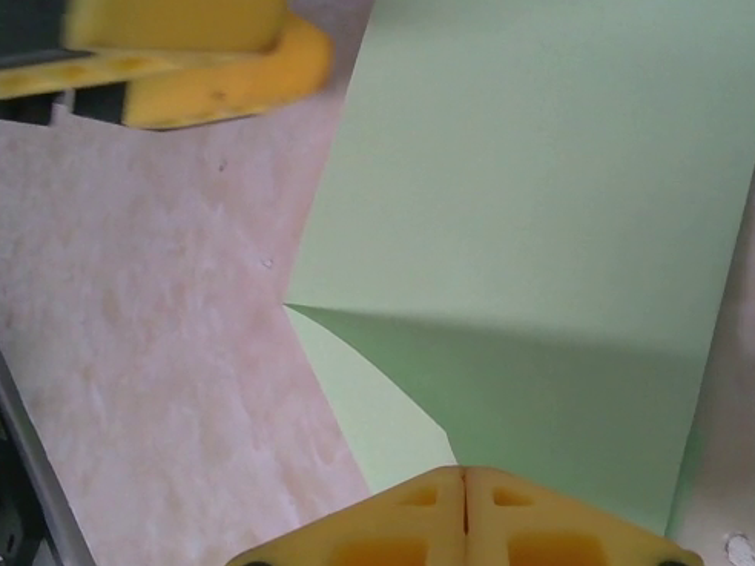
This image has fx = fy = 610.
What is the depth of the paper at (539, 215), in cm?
14.2
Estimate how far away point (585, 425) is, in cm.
13.2
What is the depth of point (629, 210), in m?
0.134
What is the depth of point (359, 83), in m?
0.154
